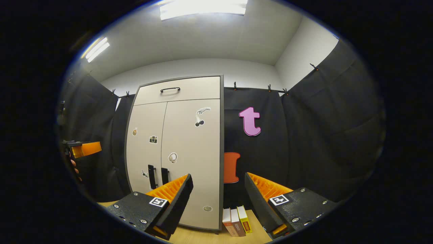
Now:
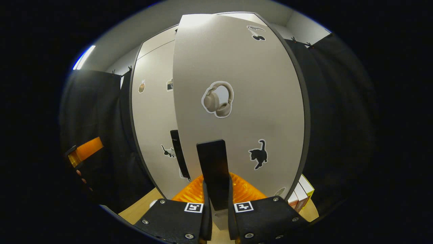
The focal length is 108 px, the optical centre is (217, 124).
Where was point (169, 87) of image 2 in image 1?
[150, 140]
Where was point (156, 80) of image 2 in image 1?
[144, 133]
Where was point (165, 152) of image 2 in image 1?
[143, 174]
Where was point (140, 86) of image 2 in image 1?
[134, 131]
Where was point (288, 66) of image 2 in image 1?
[212, 142]
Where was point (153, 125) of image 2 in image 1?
[138, 158]
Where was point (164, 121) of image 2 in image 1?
[145, 158]
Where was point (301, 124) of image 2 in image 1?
[215, 175]
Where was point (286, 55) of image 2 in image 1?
[215, 133]
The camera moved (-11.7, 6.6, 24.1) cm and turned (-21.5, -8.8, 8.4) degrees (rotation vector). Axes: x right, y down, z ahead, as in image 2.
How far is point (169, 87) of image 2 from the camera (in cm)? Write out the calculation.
Match in image 1: (150, 140)
Lens distortion: too large to triangulate
Estimated depth ≈ 25.5 cm
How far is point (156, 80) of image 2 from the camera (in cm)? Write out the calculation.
Match in image 1: (144, 133)
Lens distortion: too large to triangulate
Estimated depth ≈ 25.4 cm
